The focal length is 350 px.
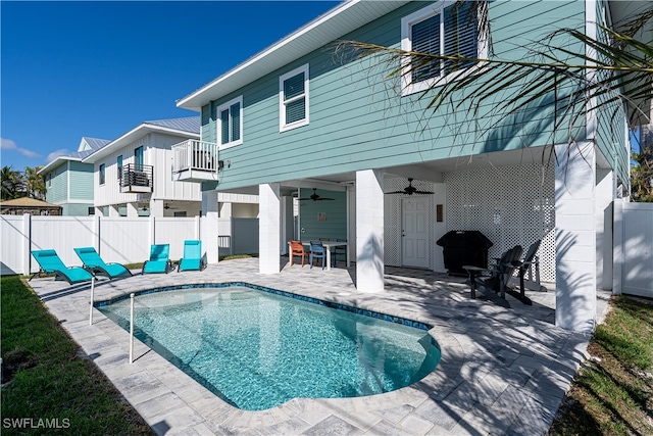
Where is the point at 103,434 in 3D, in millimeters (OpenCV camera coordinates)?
(-1724, 1673, 2670)

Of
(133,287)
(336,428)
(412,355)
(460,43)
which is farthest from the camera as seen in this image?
(133,287)

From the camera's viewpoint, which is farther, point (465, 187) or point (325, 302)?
point (465, 187)

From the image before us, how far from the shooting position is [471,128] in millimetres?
6027

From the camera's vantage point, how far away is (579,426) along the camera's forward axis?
280 cm

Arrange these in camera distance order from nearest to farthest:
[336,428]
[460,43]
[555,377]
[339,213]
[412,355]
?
[336,428], [555,377], [412,355], [460,43], [339,213]

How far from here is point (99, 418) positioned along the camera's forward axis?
2.88 metres

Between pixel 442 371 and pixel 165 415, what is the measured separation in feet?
9.03

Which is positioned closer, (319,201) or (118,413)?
(118,413)

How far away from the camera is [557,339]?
470 centimetres

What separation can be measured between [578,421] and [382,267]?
5.05m

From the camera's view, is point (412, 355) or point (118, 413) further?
point (412, 355)

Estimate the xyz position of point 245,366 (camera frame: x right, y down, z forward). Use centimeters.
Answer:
(-111, 203, 473)

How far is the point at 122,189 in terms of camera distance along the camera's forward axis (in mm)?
18422

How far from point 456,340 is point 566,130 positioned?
11.5 feet

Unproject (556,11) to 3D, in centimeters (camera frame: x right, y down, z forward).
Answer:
(348, -312, 522)

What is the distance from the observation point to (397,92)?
6746 mm

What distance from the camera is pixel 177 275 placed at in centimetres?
1047

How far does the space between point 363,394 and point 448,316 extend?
2.47m

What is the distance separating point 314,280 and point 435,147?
475 cm

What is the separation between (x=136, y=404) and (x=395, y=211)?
32.9 feet

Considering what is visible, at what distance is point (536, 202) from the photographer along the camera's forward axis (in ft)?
29.1

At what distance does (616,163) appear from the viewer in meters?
8.59
